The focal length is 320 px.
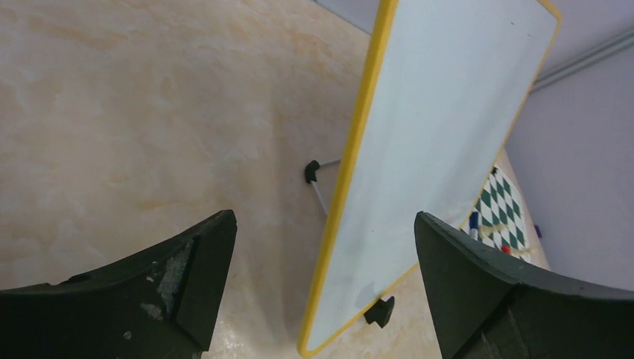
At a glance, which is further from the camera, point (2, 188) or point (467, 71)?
point (467, 71)

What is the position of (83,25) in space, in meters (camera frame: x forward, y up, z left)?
(0.235, 0.114, 0.176)

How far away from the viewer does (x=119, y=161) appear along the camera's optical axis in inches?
8.61

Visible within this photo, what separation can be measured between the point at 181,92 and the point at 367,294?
0.231 m

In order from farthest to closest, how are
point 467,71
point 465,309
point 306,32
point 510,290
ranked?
1. point 306,32
2. point 467,71
3. point 465,309
4. point 510,290

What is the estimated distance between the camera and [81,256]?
18.7 centimetres

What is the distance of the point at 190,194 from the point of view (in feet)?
0.802

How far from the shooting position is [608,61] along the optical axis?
2.446ft

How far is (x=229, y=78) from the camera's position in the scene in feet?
1.014

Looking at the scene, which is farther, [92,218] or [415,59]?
[92,218]

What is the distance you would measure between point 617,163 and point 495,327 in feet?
2.970

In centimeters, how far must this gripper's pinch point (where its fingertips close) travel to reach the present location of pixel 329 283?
7.4

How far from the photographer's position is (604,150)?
742 mm

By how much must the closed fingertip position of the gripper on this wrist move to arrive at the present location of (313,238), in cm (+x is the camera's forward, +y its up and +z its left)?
(16.0, -3.7, 0.8)

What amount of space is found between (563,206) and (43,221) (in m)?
0.974

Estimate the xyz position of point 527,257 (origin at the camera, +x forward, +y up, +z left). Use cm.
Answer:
(67.3, -16.4, -43.2)

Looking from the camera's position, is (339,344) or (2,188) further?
(339,344)

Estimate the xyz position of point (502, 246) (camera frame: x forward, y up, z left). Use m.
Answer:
(0.604, -0.126, -0.340)

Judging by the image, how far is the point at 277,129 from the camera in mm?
327

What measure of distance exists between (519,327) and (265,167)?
256mm

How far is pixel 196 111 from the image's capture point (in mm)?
273

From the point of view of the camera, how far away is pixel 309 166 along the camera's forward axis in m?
0.333

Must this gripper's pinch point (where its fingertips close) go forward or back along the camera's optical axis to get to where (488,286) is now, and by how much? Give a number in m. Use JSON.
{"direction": "back", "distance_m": 0.069}

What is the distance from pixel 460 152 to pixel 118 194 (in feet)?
0.909

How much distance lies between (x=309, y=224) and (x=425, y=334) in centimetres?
19.8

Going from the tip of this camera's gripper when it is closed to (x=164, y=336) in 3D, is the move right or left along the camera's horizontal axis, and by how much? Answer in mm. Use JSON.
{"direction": "left", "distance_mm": 41}

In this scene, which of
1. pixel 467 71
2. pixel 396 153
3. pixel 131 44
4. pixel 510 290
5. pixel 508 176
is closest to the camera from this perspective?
pixel 510 290
